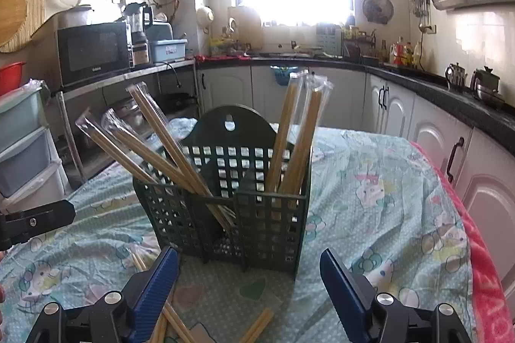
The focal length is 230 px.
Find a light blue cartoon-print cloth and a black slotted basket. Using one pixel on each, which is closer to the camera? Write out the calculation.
Light blue cartoon-print cloth: pixel (380, 207), depth ≈ 32.0 cm
Black slotted basket: pixel (230, 143), depth ≈ 24.9 cm
Depths: 24.9 < 32.0
Closer: black slotted basket
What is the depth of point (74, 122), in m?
1.006
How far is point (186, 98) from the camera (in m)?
1.531
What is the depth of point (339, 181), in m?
0.387
